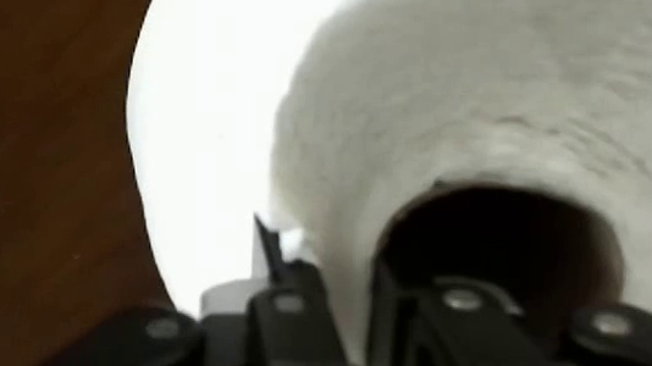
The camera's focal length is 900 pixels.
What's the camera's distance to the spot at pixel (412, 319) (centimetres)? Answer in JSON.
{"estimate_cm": 13.3}

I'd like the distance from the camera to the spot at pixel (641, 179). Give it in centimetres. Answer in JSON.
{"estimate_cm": 17.9}

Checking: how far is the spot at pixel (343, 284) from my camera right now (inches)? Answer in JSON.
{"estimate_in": 6.4}

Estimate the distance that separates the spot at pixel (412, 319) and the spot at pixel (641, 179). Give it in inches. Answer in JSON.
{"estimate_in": 2.7}

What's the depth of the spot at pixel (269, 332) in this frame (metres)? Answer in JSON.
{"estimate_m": 0.121}

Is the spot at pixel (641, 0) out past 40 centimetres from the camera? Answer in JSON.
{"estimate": false}

